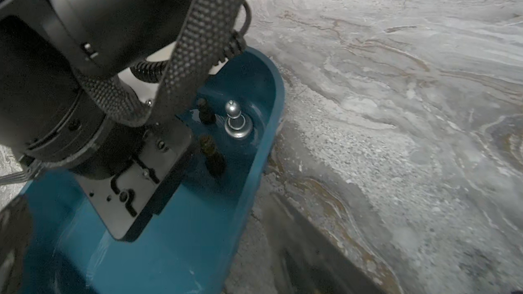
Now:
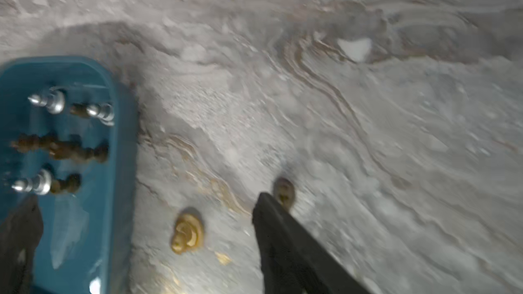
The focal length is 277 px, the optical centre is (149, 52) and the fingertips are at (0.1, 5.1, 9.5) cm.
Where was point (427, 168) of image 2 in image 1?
out of view
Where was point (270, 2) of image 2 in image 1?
[485, 85]
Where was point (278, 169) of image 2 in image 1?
[488, 286]
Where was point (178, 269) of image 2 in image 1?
out of view
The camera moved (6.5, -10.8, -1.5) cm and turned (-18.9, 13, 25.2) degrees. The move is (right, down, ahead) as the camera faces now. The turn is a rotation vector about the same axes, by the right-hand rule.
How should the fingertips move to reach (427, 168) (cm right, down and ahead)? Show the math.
In image 1: out of view, so can't triangulate
Depth by eye ~ 18.9 cm
Right of the camera ~ 19.1 cm
Down from the camera ~ 7.4 cm
Offset = (right, down, depth) - fingertips = (19.1, 7.4, 18.9) - (0.1, 5.1, 9.5) = (19.0, 2.3, 9.4) cm
Between the fingers? no
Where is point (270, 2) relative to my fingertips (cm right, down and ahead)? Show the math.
In image 1: (485, 85)
Lens distortion: small
Without the rotation = (485, 85) rotated by (18.9, -13, -25.2) degrees = (351, -120)
Disparity in y = -120 - 2 = -122 px
Pixels from centre = -120 - 52 = -172 px
Depth = (focal length * move down - pixels from centre * move ahead) / disparity = (277 * (-10.8) - (-172) * (-1.5)) / (-122) = (-2991.6 - 258) / (-122) = -3249.6 / (-122) = 26.6 cm
Right of the camera ~ 11.7 cm
Down from the camera ~ -4.5 cm
Offset = (right, down, depth) - fingertips = (11.7, -4.5, 26.6) - (0.1, 5.1, 9.5) = (11.6, -9.6, 17.1) cm
Between the fingers? no
